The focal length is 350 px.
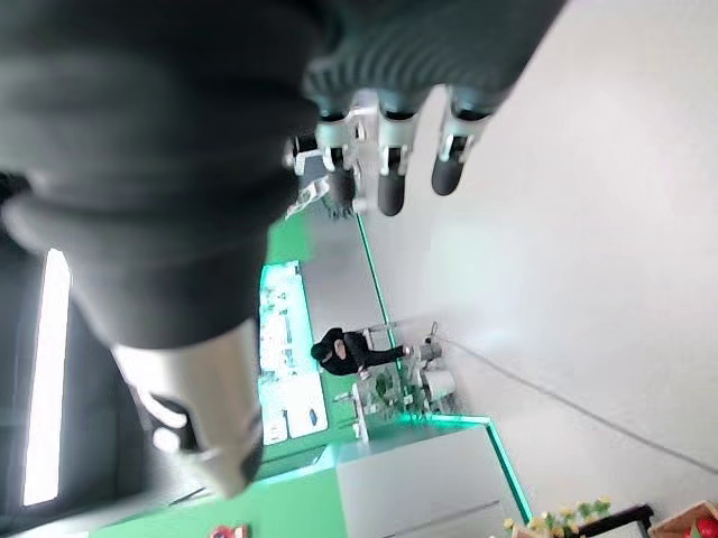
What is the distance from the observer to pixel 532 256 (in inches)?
50.03

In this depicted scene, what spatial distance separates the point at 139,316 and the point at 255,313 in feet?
0.09

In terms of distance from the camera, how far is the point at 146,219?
0.07m

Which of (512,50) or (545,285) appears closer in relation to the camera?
(512,50)

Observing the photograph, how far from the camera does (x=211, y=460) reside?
0.386ft

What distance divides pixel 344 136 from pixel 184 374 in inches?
4.67

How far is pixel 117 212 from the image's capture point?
6.5 cm

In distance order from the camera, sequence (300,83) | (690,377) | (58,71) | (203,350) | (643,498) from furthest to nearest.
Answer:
(643,498) → (690,377) → (203,350) → (300,83) → (58,71)

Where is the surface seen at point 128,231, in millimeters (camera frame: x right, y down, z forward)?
(-40, -10, 67)

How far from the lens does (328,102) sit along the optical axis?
0.12 m

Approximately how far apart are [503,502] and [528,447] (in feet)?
1.40

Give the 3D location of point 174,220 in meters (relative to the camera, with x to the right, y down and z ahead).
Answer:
(-0.032, -0.013, 0.068)

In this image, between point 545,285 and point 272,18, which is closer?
point 272,18

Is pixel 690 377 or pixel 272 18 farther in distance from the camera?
pixel 690 377

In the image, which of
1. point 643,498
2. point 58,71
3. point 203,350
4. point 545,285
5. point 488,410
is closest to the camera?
point 58,71

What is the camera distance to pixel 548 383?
1.33 m

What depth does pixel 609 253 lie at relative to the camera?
924mm

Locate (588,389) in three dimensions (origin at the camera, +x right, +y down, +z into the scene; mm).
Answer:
(767, 321, 1105)

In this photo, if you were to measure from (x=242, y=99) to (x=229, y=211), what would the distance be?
0.02 meters

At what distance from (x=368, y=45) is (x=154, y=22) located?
5.3 cm

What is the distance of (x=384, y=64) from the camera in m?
0.09

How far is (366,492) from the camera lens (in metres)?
1.84

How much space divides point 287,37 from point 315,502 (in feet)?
6.93
